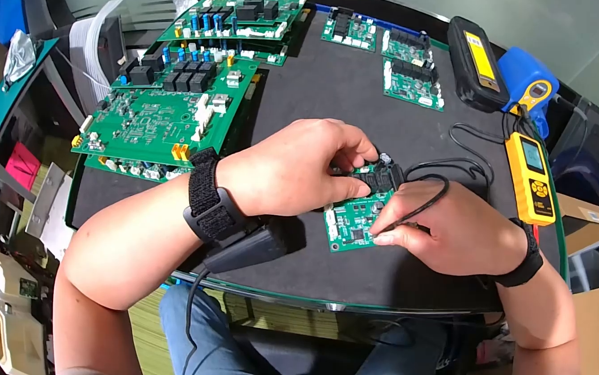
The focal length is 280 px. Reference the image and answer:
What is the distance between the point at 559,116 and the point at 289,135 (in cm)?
110.8

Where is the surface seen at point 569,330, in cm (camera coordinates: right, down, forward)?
(29.5, 17.1, 16.4)

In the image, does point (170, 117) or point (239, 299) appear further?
point (239, 299)

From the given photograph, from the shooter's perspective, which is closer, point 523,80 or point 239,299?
point 523,80

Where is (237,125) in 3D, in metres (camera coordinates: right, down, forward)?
(-0.072, -0.069, 0.300)

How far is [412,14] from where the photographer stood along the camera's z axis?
0.746 meters

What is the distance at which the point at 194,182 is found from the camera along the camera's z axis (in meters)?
0.175

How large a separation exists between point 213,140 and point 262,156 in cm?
8.9

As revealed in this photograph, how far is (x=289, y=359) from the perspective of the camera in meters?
0.562

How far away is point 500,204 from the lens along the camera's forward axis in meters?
0.289

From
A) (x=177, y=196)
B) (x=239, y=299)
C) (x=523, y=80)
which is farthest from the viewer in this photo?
(x=239, y=299)

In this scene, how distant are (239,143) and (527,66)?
0.454m

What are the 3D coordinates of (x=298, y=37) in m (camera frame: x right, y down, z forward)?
(-0.013, -0.232, 0.386)

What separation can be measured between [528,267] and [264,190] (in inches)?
8.80

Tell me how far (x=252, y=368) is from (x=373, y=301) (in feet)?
1.459

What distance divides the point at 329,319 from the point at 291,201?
3.186 feet

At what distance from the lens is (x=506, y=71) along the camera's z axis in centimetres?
34.4

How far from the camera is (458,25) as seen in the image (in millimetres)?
397

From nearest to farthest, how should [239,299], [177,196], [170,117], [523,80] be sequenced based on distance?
[177,196] → [170,117] → [523,80] → [239,299]

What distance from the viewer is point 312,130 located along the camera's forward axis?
0.200 metres

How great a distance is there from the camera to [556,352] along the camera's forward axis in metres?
0.166

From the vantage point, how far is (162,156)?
242 millimetres
